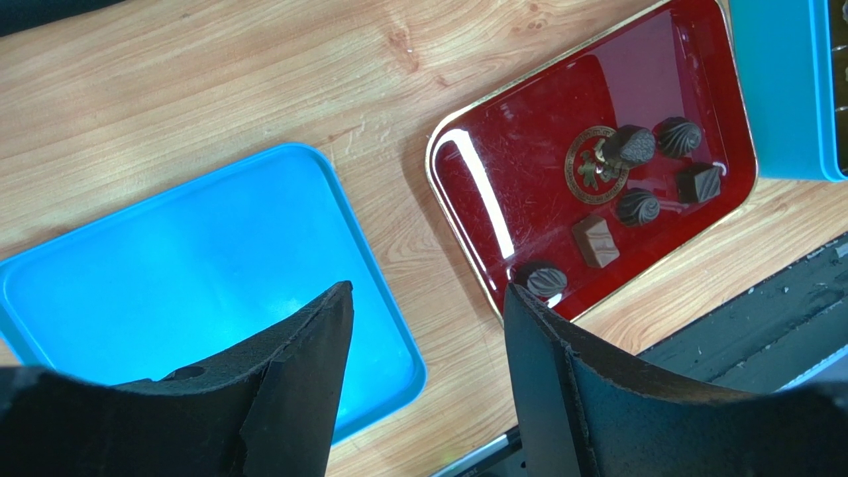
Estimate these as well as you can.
The chocolate at (x=596, y=244) measures 0.024 m across.
End to end, the chocolate at (x=596, y=244) spans about 0.037 m.
The distance between the lens and the blue tray at (x=140, y=293) is 0.238 m.
Measured from the camera, the red tray at (x=649, y=73) is 0.305 m away.
